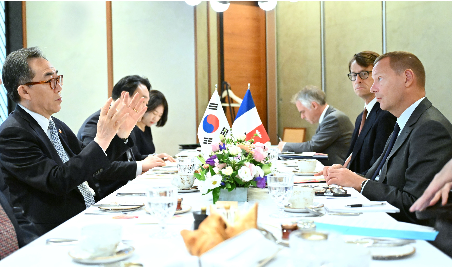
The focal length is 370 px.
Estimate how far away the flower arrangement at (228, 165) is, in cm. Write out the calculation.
Edges: (195, 173), (268, 173)
True size across the view ≈ 29.9 cm
Apparent size = 268 - 195 = 73 px
Distance from the camera = focal length × true size / apparent size = 370 × 29.9 / 73 = 151.5 cm
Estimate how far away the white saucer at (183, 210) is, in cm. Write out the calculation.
Edges: (144, 210), (191, 208)
True size across the view ≈ 17.8 cm
Apparent size = √((191 - 144)² + (210 - 208)²) = 47 px
Distance from the camera = focal length × true size / apparent size = 370 × 17.8 / 47 = 140.1 cm
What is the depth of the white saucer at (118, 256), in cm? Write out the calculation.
Edges: (71, 257), (134, 249)
True size across the view ≈ 15.7 cm
Apparent size = √((134 - 71)² + (257 - 249)²) = 64 px
Distance from the camera = focal length × true size / apparent size = 370 × 15.7 / 64 = 90.8 cm
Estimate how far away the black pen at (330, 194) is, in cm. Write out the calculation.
Edges: (314, 193), (351, 195)
True size across the view ≈ 15.9 cm
Apparent size = √((351 - 314)² + (195 - 193)²) = 37 px
Distance from the camera = focal length × true size / apparent size = 370 × 15.9 / 37 = 159.0 cm
